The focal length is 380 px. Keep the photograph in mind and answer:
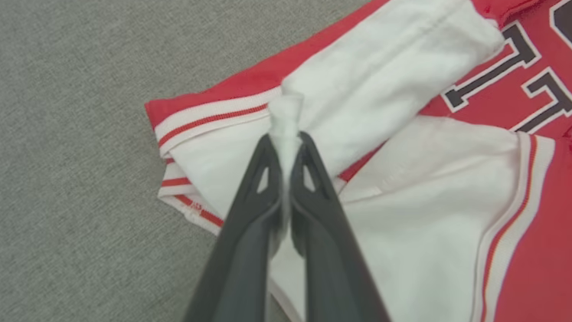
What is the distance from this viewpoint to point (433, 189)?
17.6 cm

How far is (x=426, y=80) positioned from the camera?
0.571 feet

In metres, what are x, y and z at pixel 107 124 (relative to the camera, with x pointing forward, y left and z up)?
(0.197, 0.097, 0.020)

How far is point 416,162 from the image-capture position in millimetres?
182

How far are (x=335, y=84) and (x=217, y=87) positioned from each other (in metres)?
0.066

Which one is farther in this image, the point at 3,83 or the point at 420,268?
the point at 3,83

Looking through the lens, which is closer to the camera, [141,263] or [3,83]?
[141,263]

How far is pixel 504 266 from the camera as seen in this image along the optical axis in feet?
0.578

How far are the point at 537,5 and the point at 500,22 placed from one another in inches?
1.36

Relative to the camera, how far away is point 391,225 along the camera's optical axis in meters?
0.175

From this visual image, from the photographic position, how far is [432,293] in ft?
0.556

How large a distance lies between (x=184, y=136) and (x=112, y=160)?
0.045 m

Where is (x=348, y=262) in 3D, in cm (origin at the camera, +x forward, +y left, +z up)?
(7.0, -1.1, -1.8)

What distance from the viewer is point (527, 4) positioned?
7.93 inches

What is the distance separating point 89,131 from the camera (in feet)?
0.646

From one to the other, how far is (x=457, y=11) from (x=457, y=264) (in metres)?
0.121

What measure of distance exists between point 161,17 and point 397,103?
14.6cm

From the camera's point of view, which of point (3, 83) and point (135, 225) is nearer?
point (135, 225)

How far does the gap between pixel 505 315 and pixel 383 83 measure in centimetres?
11.7

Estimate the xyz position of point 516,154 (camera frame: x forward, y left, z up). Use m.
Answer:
(0.178, -0.108, 0.003)

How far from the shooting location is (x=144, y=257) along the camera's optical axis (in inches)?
7.16
